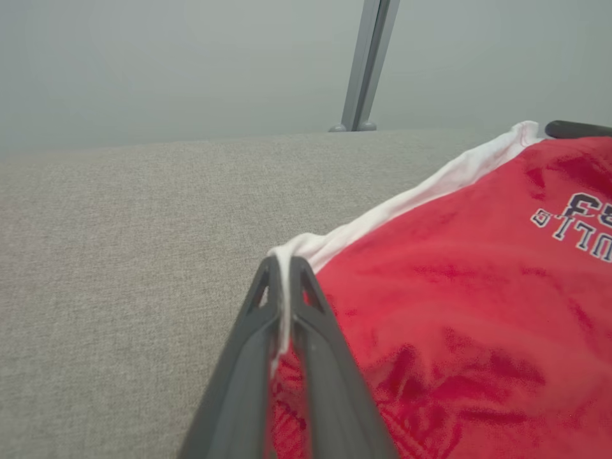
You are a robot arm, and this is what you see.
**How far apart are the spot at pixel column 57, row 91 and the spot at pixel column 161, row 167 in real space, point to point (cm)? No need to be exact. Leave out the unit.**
39

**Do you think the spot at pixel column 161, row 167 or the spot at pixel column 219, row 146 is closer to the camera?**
spot at pixel column 161, row 167

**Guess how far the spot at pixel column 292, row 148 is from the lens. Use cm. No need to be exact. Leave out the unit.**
30

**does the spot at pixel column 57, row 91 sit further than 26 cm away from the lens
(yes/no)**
yes

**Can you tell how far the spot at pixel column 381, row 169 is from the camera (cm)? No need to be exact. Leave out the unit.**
27

